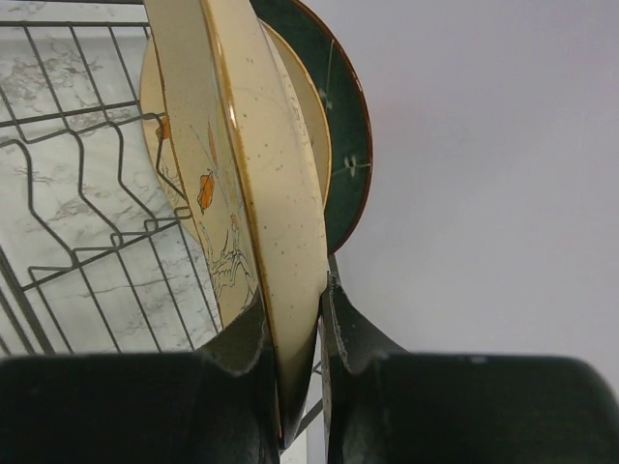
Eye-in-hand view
Q: i need the depth for the spot at pixel 132,378
(A) 0.06 m (B) 0.03 m
A: (B)
Q: I'd like the distance from the camera to the spot at pixel 93,123.
(A) 0.50 m (B) 0.31 m (C) 1.31 m (D) 0.81 m
A: (B)
Q: Camera distance of the spot at pixel 530,276?
(A) 0.33 m (B) 0.95 m (C) 1.61 m (D) 0.56 m
A: (A)
Q: the depth at the spot at pixel 453,138?
(A) 0.61 m (B) 1.72 m (C) 1.03 m (D) 0.37 m
A: (D)
Q: What's the camera depth reading for the spot at pixel 584,48?
(A) 0.29 m (B) 0.45 m (C) 0.19 m (D) 0.12 m
A: (A)
Q: Taking 0.1 m as the threshold, is the spot at pixel 565,56 beyond it from the camera?
(A) Yes (B) No
A: (A)
Q: Looking at this photo, what's the depth of the spot at pixel 31,249?
(A) 0.14 m (B) 0.04 m (C) 0.07 m (D) 0.29 m
A: (D)
